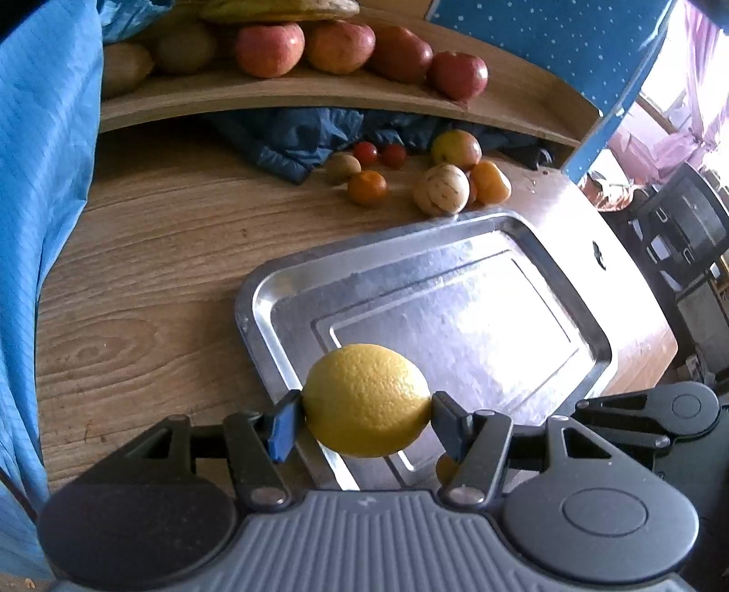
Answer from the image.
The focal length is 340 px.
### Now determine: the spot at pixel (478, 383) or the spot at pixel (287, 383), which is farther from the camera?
spot at pixel (478, 383)

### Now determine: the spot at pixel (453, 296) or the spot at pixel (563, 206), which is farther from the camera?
spot at pixel (563, 206)

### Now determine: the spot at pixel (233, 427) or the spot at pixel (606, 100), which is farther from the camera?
spot at pixel (606, 100)

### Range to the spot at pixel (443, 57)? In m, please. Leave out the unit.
0.28

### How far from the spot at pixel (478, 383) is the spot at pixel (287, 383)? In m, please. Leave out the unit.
0.13

